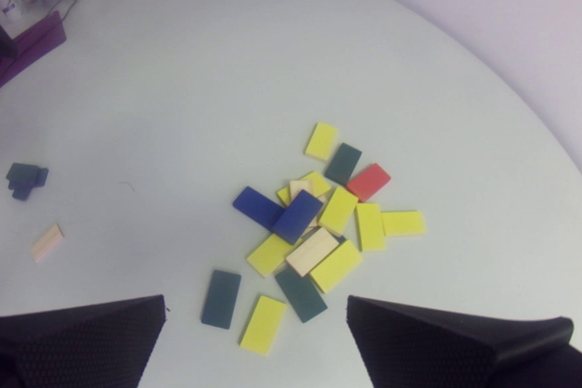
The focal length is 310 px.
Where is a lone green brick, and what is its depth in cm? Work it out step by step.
Pixel: (221, 298)
Endpoints: (214, 326), (227, 271)
Span in pixels = √((227 - 214)² + (326 - 271)²) = 57 px
True span ≈ 4.3 cm
Distance = focal length × true span / span in pixels = 310 × 4.3 / 57 = 23.4 cm
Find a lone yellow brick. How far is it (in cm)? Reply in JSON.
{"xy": [263, 323], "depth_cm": 21.3}
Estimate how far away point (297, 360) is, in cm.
20.7
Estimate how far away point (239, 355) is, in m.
0.210
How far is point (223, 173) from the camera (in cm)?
27.0
